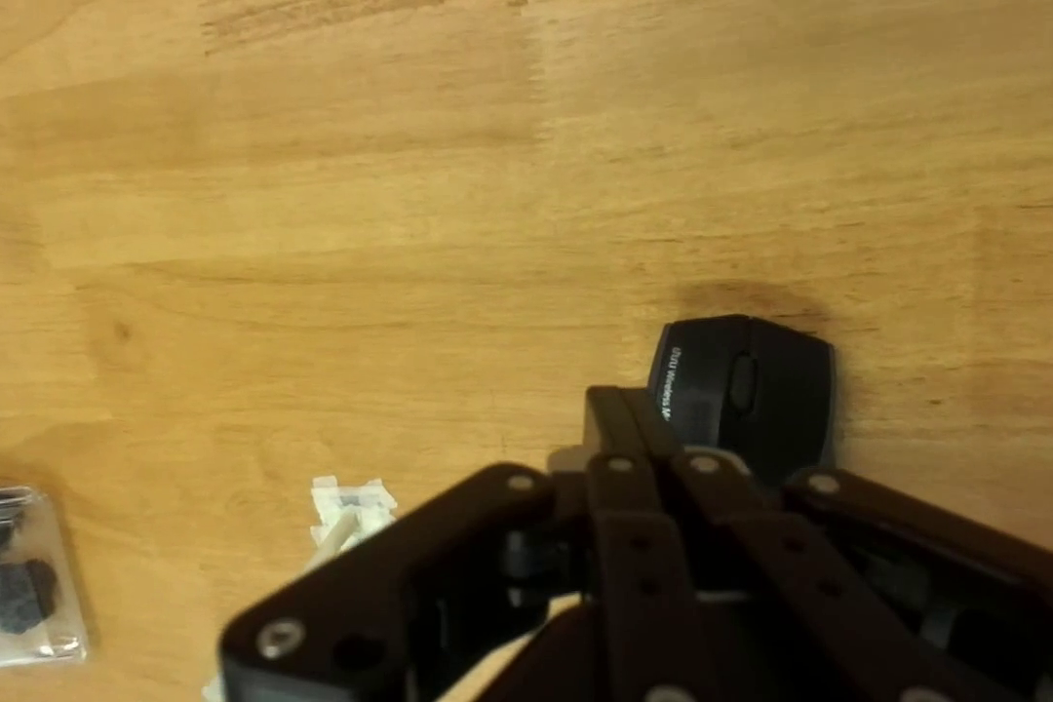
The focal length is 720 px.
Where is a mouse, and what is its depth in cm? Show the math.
Pixel: (785, 400)
Edge pixels: (652, 368), (836, 423)
Apparent size = √((836 - 652)² + (423 - 368)²) = 192 px
Physical size ≈ 6.1 cm
Depth = focal length × physical size / apparent size = 720 × 6.1 / 192 = 22.9 cm
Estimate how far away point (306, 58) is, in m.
0.27
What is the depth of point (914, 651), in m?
0.07
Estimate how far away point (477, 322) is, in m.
0.28
